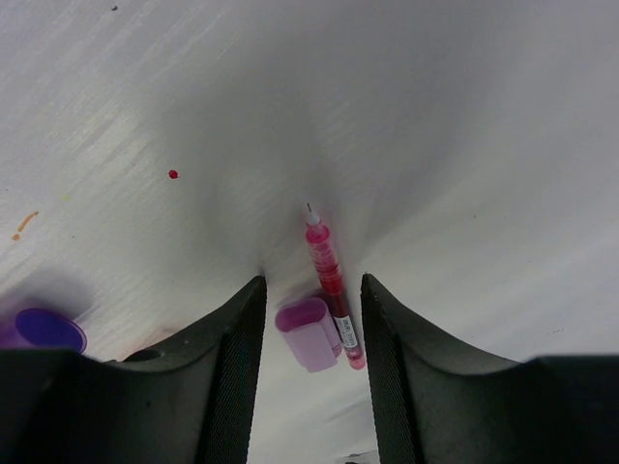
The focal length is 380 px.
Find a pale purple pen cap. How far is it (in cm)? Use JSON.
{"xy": [304, 321], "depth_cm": 15.6}
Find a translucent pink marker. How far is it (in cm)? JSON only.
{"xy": [319, 234], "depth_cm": 13.4}
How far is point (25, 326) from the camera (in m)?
0.121
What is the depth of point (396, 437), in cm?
7.7
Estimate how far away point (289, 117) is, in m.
0.105
